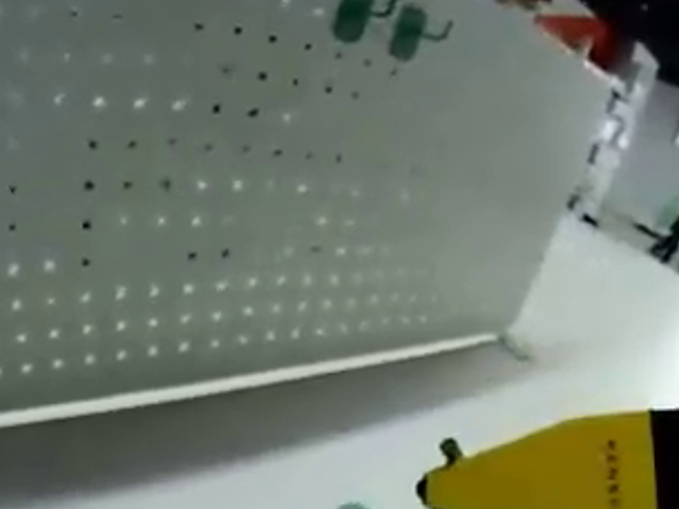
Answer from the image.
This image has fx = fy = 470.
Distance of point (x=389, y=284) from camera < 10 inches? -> no
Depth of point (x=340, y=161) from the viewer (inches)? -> That's 14.2 inches.
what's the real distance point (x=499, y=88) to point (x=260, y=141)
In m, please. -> Looks like 0.230 metres.
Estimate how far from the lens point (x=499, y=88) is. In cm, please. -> 40.7 centimetres or so.
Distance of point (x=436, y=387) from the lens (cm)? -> Somewhere near 47.4 centimetres.
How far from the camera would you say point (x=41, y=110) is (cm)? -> Approximately 23.0 centimetres.
